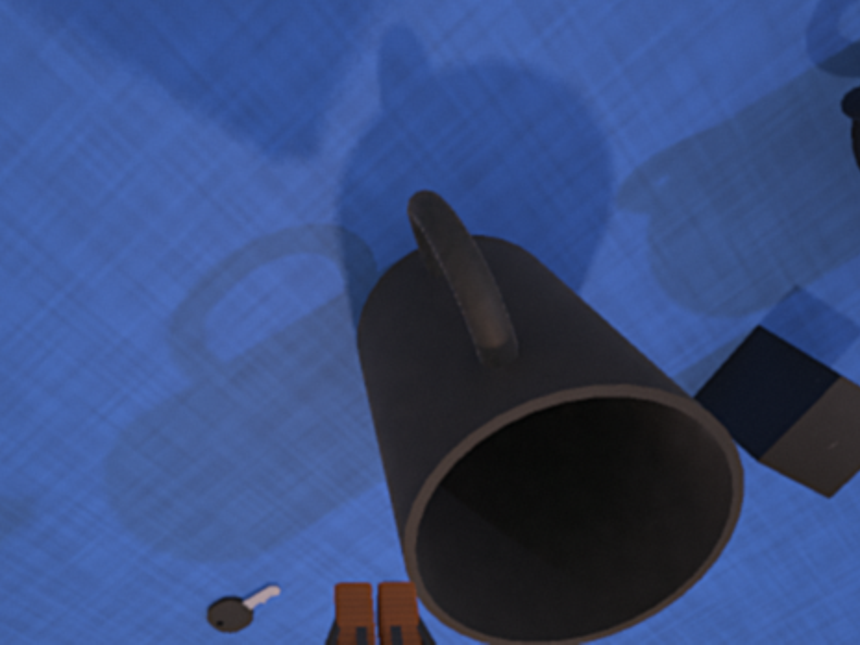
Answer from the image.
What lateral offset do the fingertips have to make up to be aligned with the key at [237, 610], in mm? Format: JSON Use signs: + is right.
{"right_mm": -57}
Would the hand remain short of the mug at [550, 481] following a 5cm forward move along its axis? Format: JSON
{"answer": true}
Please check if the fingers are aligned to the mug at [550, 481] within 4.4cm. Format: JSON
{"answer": false}
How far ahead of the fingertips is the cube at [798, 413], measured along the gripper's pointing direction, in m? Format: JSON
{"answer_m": 0.103}
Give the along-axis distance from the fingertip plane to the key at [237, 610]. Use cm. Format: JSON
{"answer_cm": 12.4}
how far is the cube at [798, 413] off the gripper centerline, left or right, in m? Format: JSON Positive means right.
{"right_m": 0.171}
